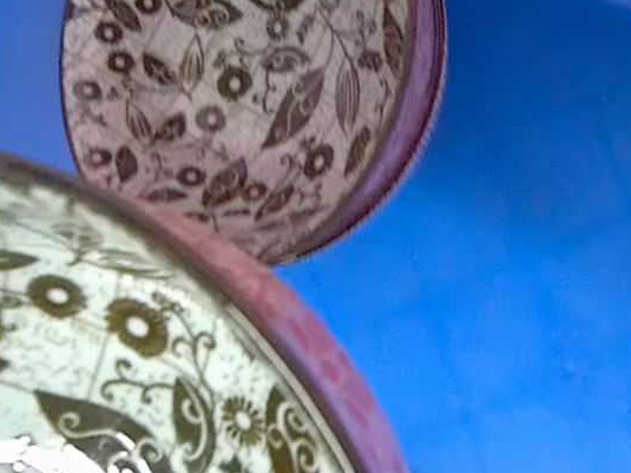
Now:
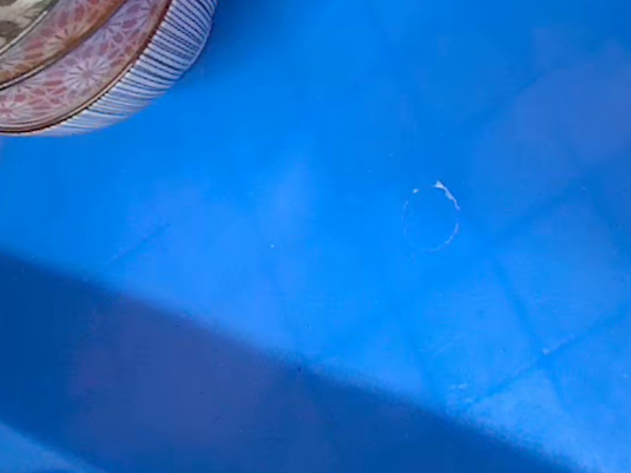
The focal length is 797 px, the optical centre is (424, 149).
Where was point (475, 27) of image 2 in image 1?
out of view
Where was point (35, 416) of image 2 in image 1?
out of view
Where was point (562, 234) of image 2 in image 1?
out of view
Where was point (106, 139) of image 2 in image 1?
hidden
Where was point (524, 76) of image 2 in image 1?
out of view
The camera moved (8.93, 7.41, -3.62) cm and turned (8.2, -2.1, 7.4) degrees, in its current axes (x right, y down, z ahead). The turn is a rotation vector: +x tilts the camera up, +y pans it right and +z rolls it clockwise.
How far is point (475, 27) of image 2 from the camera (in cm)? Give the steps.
Same point in image 1: out of view, so can't triangulate
Estimated depth ≈ 26.6 cm
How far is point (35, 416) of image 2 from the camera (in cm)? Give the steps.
Same point in image 1: out of view, so can't triangulate
Estimated depth ≈ 29.5 cm
